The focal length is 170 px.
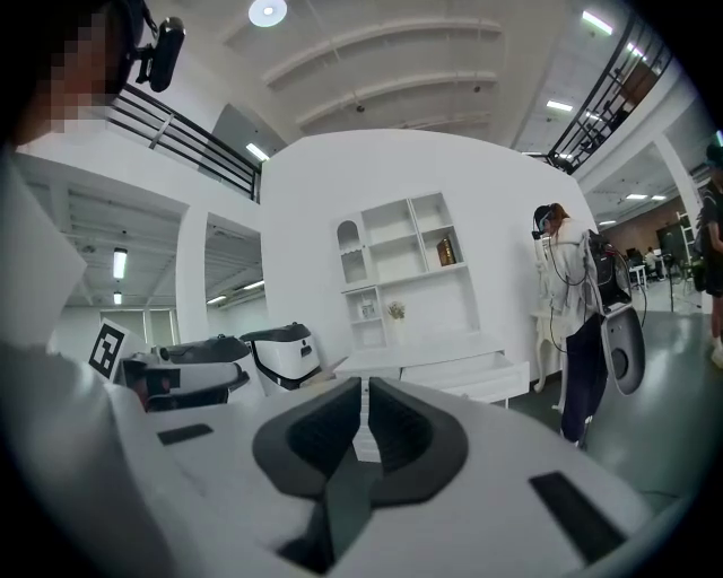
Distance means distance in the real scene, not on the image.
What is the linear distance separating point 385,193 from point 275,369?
1.71m

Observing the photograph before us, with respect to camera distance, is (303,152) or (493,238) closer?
(493,238)

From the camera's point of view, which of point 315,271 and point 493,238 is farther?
point 315,271

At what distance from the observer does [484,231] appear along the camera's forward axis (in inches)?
47.06

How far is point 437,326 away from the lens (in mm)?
1305

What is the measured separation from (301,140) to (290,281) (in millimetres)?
1992

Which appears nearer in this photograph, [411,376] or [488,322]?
[411,376]

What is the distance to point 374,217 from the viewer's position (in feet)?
4.48

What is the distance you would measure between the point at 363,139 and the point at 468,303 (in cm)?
200.4

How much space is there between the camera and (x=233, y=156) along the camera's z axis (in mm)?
1677

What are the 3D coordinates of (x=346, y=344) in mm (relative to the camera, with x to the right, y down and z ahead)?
(-183, 477, 1511)

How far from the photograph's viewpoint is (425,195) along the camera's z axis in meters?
1.15

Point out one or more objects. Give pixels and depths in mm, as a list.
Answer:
- open drawer [480, 378]: 542 mm

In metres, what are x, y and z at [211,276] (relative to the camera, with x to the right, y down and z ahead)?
(-3.264, -0.360, 2.850)

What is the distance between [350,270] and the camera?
4.229 ft

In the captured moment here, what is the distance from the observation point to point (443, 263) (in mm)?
1262

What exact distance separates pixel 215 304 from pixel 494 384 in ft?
21.04

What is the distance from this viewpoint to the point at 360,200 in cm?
148.7
